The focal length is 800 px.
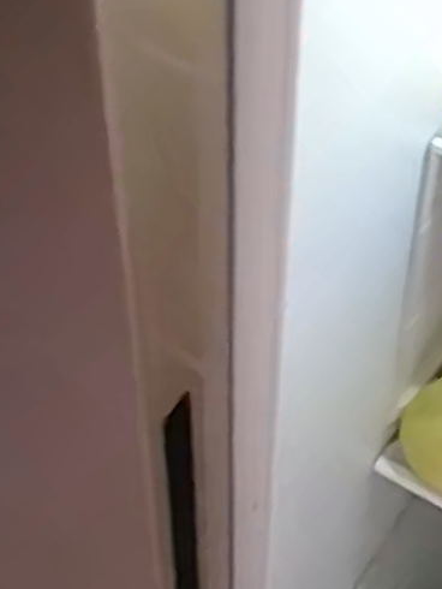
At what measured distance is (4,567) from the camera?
207.1cm

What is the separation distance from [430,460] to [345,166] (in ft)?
0.803

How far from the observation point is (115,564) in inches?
81.67

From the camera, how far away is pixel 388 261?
67.5 centimetres

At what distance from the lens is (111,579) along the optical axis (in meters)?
2.080

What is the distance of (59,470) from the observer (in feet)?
6.860

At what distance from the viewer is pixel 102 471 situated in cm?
209.9

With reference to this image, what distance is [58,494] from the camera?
6.863 ft

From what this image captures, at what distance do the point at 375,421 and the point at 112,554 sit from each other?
154.0 centimetres

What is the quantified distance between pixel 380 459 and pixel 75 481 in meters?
1.505

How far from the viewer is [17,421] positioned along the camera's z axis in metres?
2.069

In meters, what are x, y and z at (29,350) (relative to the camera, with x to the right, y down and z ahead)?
(-0.478, 0.136, 2.004)

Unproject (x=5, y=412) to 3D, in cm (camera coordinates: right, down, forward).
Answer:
(-55.0, 29.7, 206.6)

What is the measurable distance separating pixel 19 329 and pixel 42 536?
0.542 meters

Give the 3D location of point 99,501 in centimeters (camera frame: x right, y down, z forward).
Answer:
(-31.2, 52.3, 209.7)

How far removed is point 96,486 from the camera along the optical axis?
2.095 m

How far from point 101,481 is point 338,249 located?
1567 mm

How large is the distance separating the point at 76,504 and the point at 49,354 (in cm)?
39.7
